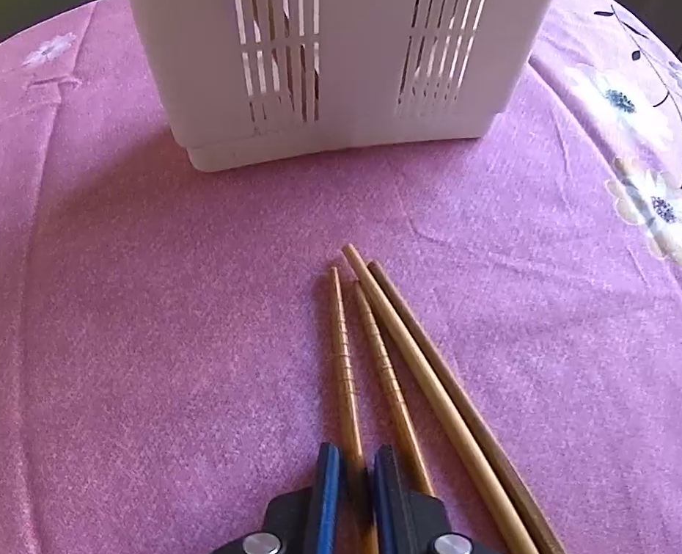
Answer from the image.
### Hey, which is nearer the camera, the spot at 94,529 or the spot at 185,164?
the spot at 94,529

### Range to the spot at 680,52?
57 cm

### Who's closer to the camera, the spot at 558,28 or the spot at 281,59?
the spot at 281,59

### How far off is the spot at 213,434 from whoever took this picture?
13 cm

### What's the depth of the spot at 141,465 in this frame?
12 cm

